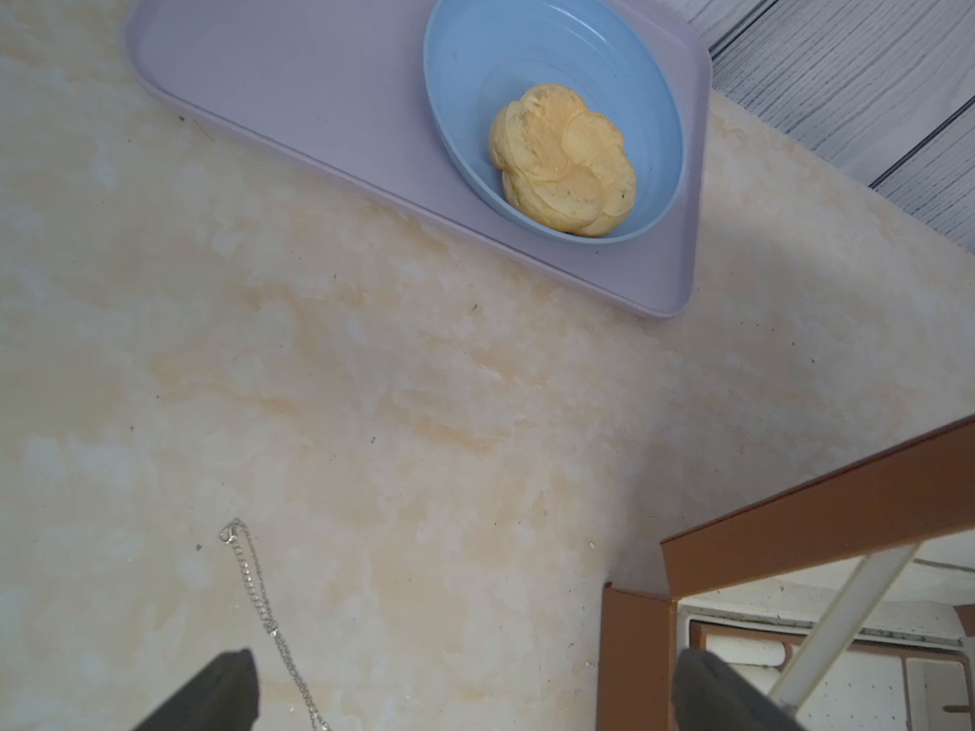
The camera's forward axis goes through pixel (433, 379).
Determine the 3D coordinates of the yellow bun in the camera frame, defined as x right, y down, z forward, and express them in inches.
[2.6, -5.6, 10.9]
